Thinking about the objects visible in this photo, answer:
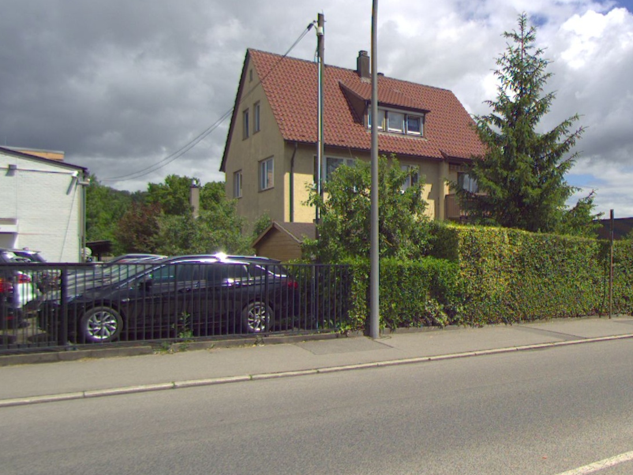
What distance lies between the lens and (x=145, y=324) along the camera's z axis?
34.7 ft

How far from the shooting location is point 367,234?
11.2 meters

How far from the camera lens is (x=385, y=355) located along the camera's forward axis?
30.1 feet

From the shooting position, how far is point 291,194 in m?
24.7

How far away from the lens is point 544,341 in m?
10.4

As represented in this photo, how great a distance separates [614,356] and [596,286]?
21.4 feet

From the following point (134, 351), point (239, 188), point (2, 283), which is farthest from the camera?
point (239, 188)

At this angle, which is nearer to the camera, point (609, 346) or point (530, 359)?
point (530, 359)

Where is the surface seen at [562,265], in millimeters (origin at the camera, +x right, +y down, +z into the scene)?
(6269, 671, 13713)

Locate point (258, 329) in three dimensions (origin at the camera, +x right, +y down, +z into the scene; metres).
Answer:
(-1.02, 1.60, 10.54)

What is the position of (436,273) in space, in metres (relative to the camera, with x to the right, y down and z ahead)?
(2.58, 0.73, 11.97)

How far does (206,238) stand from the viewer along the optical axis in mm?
21649

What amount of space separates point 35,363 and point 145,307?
201 cm

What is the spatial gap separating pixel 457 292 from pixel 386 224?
250cm

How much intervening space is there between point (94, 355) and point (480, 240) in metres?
7.86

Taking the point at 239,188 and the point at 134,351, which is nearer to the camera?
the point at 134,351

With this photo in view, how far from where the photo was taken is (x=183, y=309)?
33.5 feet

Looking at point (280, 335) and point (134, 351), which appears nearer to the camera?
point (134, 351)

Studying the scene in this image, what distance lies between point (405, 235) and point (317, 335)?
10.4 feet

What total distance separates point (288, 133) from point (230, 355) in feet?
52.8

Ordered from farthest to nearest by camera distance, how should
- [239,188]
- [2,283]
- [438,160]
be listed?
1. [239,188]
2. [438,160]
3. [2,283]

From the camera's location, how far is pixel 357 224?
11.7m

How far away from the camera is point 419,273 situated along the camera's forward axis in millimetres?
11825
